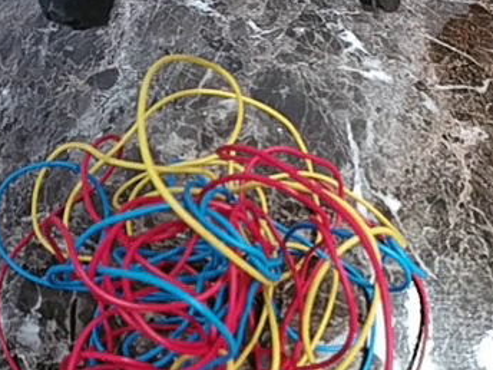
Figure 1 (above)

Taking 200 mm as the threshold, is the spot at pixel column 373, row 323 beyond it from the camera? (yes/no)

no

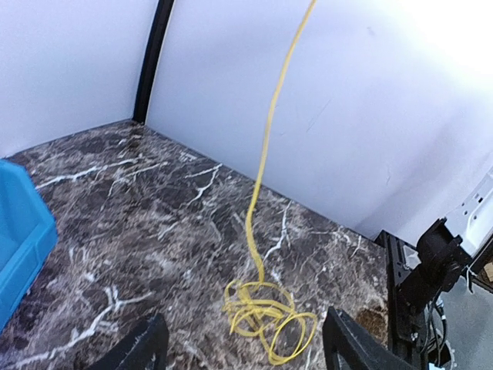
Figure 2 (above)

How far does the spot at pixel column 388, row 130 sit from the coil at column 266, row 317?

439 mm

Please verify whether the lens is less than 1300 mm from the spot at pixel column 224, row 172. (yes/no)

yes

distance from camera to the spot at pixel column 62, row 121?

489 mm

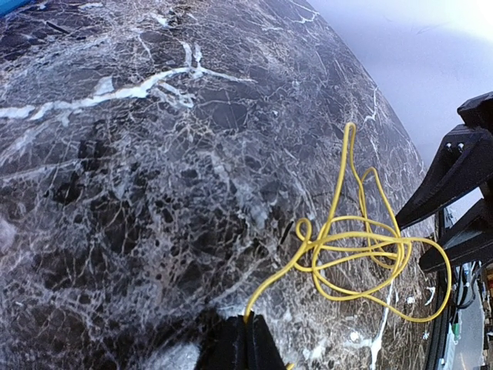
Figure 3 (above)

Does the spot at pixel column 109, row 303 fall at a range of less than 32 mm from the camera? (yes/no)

no

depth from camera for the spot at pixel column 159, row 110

118 mm

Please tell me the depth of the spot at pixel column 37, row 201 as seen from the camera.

72 mm

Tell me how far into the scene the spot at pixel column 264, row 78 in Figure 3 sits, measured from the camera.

183 mm

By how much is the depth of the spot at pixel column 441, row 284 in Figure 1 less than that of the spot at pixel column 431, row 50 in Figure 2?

203 mm

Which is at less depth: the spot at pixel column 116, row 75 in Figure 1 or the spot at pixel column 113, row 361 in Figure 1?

the spot at pixel column 113, row 361 in Figure 1

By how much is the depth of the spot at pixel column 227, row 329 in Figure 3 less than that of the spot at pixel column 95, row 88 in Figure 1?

160 mm

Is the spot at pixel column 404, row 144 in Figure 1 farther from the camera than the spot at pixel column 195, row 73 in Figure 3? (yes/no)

yes

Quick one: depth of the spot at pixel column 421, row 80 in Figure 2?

422 mm

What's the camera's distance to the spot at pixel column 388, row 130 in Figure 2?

488 mm

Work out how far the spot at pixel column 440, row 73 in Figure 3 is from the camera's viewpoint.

385 mm

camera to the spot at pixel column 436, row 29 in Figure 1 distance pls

271 mm

